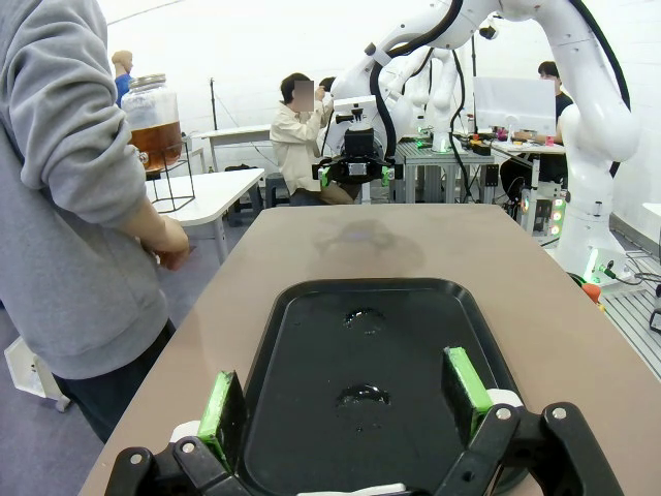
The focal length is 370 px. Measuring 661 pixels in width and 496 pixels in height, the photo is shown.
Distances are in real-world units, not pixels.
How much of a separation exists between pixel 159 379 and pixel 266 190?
10.032 ft

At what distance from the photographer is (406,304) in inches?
19.56

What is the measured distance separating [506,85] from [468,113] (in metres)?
0.746

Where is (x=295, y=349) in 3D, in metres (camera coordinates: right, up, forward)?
(-0.041, -0.110, 0.422)

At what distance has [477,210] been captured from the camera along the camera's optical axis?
83.6 centimetres

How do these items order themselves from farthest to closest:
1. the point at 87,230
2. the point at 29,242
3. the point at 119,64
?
the point at 119,64
the point at 87,230
the point at 29,242

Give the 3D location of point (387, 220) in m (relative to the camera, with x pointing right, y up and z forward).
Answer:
(0.122, 0.073, 0.798)

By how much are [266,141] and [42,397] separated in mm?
2860

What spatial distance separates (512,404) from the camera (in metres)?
0.098

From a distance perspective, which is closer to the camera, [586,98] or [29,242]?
[29,242]

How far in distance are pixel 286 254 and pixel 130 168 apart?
1.106 feet

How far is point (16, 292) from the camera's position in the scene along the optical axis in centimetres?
35.7

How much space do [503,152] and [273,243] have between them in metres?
2.041

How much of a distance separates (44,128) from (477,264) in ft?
2.076

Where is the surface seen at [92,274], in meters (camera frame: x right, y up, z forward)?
(-0.305, -0.026, 0.411)

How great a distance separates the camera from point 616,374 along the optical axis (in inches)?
12.73

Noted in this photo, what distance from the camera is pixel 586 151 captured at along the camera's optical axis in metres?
0.640

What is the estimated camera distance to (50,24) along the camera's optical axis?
0.265 metres

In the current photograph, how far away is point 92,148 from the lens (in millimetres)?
326

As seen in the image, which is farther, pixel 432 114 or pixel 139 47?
pixel 139 47

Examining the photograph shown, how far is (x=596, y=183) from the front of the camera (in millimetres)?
641

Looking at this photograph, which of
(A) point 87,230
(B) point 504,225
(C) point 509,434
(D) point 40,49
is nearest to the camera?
(C) point 509,434

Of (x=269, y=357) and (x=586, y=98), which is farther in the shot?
(x=586, y=98)
